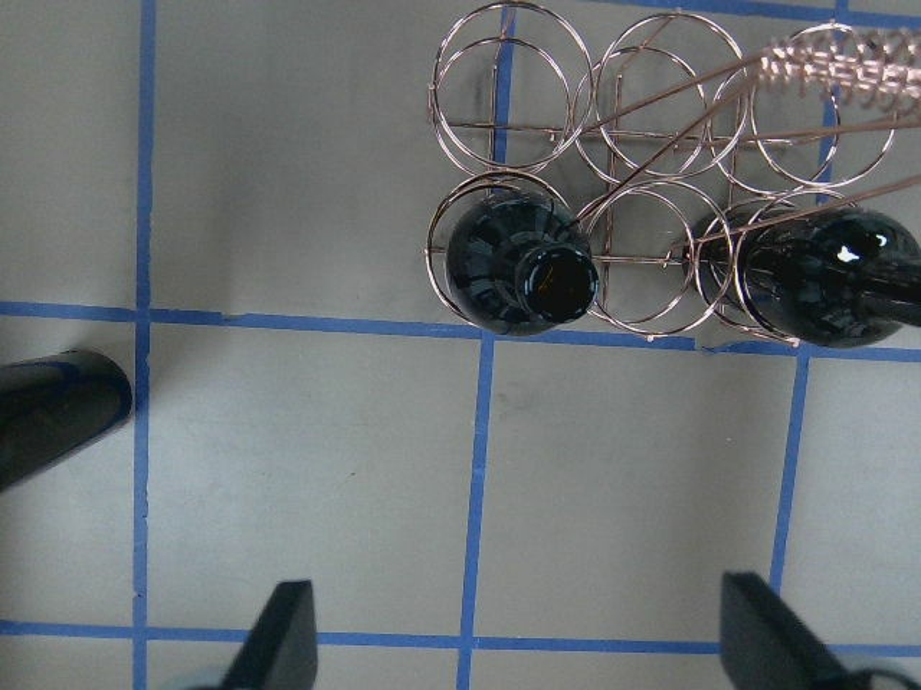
[INFO] jaw alignment to the basket at (648, 144) (cm): right by 11.8 / up by 17.1
[INFO] tool tip to the basket at (648, 144) along axis (cm): 32.8
